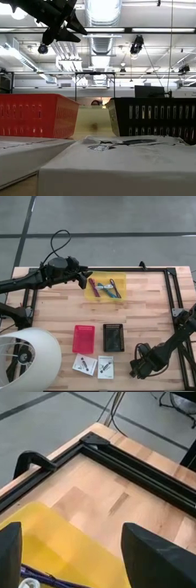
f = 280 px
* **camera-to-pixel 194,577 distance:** 2.7 in
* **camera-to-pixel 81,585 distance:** 17.0 in
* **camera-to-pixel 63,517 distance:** 20.5 in
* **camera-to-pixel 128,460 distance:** 28.2 in
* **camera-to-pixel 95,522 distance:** 21.3 in
